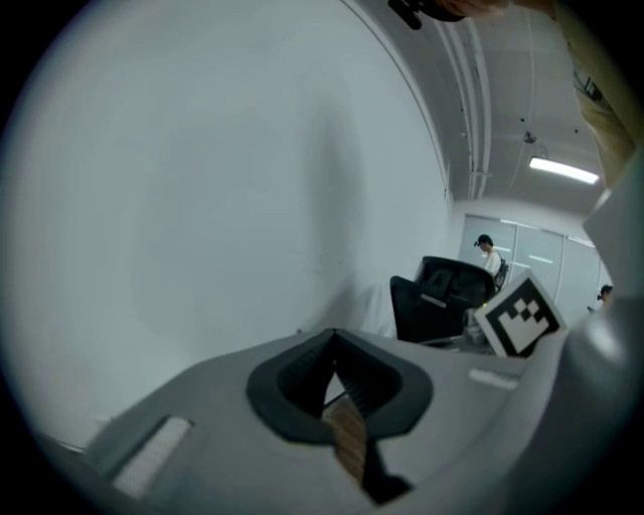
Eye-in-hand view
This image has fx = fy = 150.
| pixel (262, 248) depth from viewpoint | 13.6 inches. |
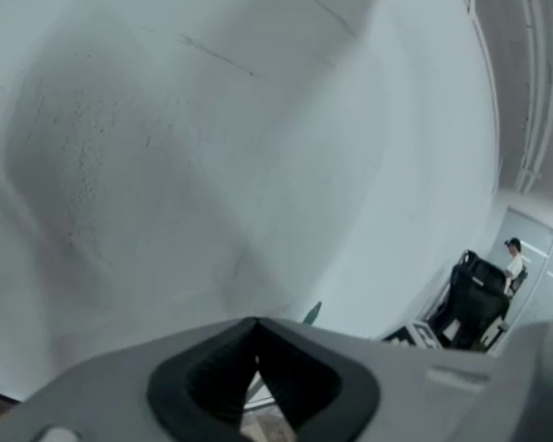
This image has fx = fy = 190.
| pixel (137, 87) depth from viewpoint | 5.9 inches. |
